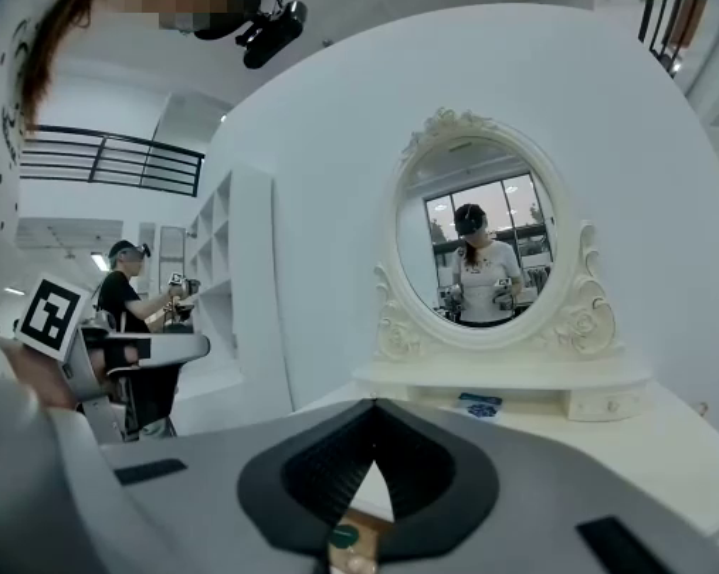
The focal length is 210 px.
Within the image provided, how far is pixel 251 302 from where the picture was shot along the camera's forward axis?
1.021 m

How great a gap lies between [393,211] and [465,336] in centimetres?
44.0

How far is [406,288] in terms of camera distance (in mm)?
631

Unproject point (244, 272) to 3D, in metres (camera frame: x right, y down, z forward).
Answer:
(-0.576, -0.072, 1.013)

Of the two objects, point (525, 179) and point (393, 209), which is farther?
point (393, 209)

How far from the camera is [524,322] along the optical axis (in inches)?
17.30

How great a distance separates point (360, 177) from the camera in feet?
2.583

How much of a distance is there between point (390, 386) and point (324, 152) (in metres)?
1.013

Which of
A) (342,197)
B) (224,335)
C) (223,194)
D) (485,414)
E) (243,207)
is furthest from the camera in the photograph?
(224,335)

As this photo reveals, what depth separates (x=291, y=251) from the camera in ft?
3.495

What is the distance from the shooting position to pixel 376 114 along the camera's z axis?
73.7 centimetres

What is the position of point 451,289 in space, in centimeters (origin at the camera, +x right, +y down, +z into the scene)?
(26.6, 0.8, 58.5)

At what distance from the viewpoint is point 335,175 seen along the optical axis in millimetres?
871

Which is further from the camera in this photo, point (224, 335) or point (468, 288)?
point (224, 335)

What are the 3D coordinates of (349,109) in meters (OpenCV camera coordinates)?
(-0.056, -0.813, 0.826)

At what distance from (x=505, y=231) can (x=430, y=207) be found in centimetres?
23.5

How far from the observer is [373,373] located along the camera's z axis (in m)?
0.606

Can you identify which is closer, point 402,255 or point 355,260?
point 402,255

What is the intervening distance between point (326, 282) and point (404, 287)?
38.9cm

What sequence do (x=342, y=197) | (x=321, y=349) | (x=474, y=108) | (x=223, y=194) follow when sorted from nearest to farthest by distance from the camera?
(x=474, y=108), (x=342, y=197), (x=321, y=349), (x=223, y=194)

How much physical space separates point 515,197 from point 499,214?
0.065 meters

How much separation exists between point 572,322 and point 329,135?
1.161 metres

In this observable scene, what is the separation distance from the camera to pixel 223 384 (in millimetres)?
881
